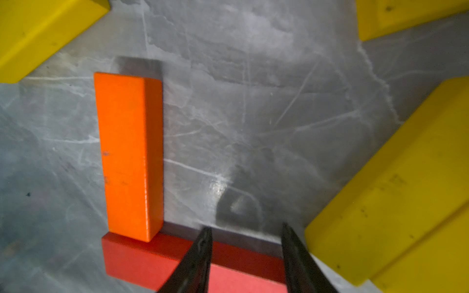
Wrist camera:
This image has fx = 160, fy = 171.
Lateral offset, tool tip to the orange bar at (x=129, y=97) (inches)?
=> 2.2 in to the left
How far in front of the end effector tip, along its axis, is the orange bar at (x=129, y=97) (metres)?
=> 0.019 m
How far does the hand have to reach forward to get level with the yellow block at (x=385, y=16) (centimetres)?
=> 0.7 cm
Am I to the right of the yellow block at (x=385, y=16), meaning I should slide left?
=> No
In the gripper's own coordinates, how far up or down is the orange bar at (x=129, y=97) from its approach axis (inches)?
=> 2.8 in up
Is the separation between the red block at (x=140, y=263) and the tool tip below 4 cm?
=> No
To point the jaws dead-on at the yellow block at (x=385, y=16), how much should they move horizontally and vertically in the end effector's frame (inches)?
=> 1.9 in to the right, 3.9 in up
